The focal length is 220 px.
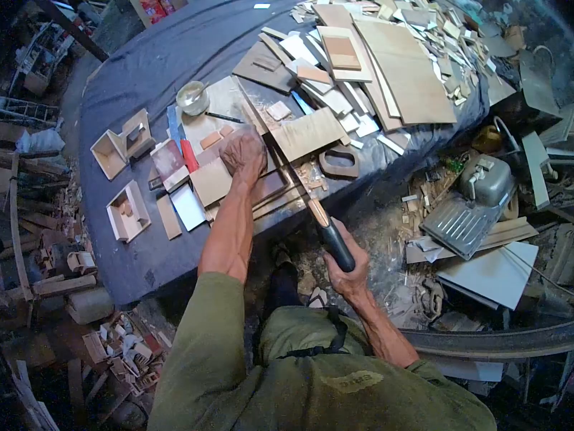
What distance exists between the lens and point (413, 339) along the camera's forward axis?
1021 millimetres

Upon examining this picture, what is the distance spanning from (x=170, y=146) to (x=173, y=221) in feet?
0.649

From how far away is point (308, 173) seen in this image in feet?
1.753

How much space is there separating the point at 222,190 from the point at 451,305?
153.9cm

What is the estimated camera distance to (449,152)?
126.9 cm

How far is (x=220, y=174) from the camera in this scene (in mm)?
476

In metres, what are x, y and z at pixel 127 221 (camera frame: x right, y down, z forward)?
(-0.483, 0.018, 0.537)

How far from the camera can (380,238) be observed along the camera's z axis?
1.273m

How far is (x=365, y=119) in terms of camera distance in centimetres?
54.7

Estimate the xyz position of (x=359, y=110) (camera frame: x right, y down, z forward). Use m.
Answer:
(0.193, -0.280, 0.519)

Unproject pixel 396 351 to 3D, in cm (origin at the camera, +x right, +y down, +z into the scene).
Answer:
(19.8, 24.6, 30.7)

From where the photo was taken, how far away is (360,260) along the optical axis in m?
0.347

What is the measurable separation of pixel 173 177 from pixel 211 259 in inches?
11.73

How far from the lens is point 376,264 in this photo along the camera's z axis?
1.267 metres

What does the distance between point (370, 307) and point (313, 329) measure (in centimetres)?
18.0

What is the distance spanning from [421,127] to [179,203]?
2.387 ft

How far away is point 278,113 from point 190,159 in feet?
0.859

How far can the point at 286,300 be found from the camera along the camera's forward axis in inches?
40.24
